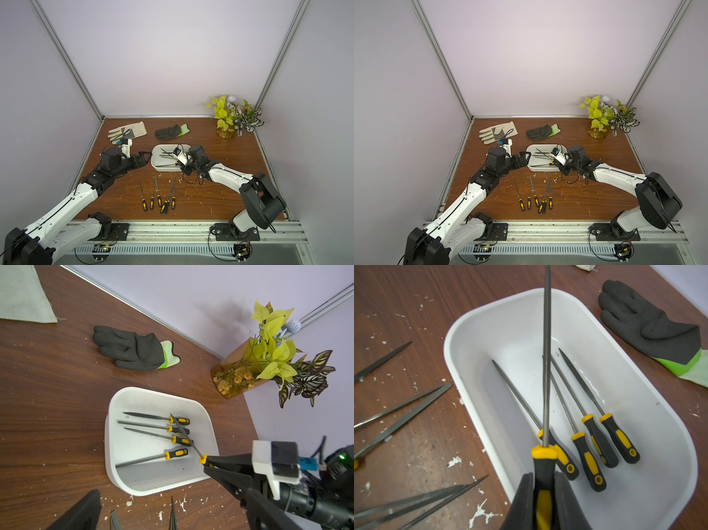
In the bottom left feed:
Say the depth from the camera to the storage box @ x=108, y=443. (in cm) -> 20
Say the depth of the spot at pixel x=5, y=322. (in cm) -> 23
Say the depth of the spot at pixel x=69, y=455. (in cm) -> 21
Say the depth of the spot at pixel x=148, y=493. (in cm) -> 20
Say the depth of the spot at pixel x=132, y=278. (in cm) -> 42
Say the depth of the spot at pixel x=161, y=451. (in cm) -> 32
